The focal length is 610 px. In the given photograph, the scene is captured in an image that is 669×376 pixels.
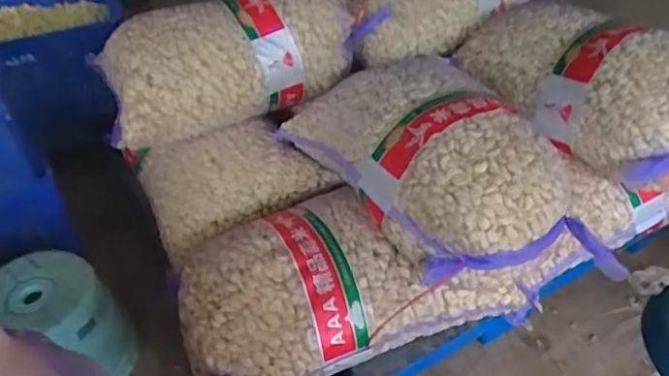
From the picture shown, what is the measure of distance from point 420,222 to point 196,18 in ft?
2.191

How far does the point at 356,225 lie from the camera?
1150 mm

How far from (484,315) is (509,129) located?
37.6cm

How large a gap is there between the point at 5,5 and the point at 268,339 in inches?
60.53

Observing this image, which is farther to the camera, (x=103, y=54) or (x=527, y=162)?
(x=103, y=54)

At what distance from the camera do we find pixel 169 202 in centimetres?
132.2

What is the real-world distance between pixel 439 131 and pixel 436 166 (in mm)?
68

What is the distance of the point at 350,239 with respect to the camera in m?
1.146

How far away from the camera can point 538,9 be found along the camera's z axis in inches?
52.78

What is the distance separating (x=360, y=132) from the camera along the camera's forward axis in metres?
1.168

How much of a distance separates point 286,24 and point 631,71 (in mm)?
699

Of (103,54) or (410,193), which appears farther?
(103,54)

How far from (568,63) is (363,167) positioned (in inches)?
18.39

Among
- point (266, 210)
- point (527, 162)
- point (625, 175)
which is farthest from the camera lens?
point (266, 210)

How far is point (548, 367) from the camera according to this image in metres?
1.315

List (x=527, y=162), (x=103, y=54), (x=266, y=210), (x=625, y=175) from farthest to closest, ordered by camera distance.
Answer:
(x=103, y=54), (x=266, y=210), (x=625, y=175), (x=527, y=162)

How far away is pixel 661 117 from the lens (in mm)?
1132

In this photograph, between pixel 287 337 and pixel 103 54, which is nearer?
pixel 287 337

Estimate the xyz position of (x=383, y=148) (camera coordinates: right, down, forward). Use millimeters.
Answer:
(90, -72, 1126)

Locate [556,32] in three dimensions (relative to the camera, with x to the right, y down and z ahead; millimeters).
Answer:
(464, -326, 1284)

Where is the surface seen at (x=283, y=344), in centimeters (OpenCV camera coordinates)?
(-8.9, 27.5, 107.6)

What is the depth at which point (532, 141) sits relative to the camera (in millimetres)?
1082

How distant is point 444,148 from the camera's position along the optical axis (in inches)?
41.67
